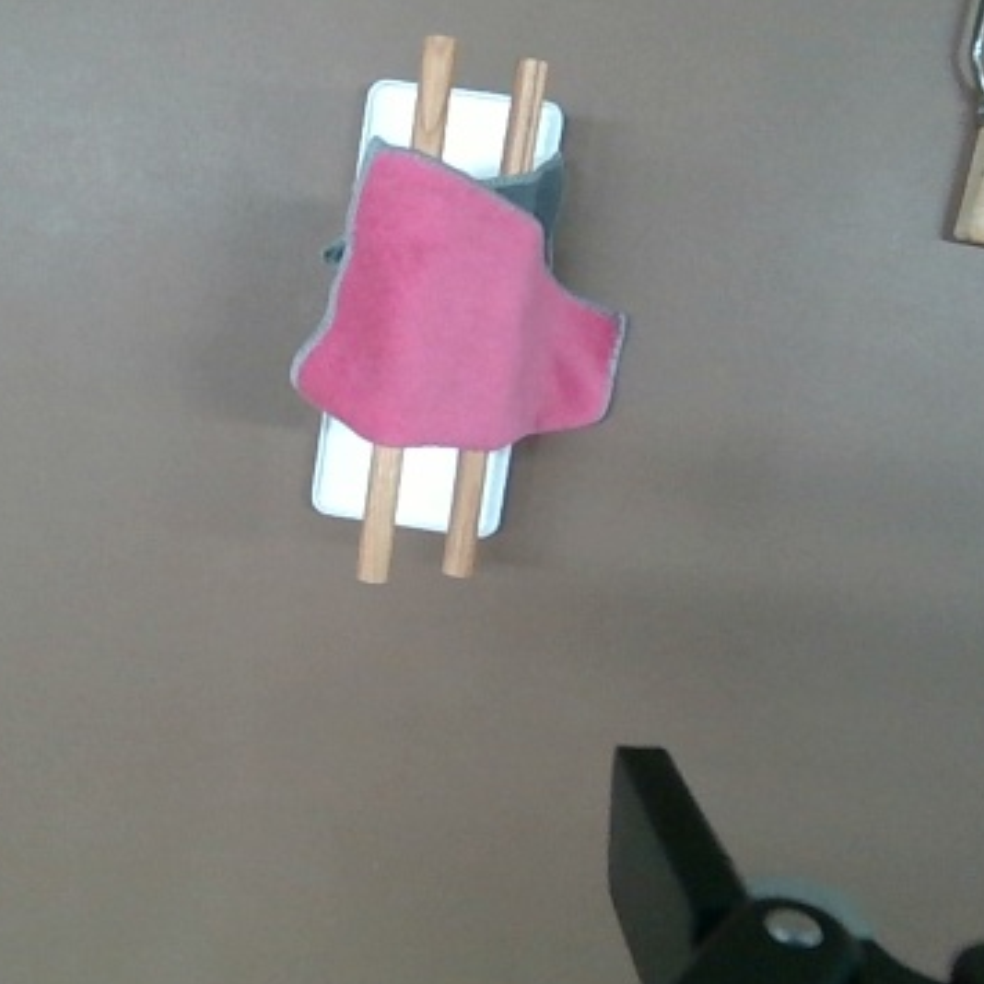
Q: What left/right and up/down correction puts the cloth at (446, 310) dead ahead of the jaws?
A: Right: 2 inches; up: 3 inches
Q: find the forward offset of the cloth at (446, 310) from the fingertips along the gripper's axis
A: About 13 inches
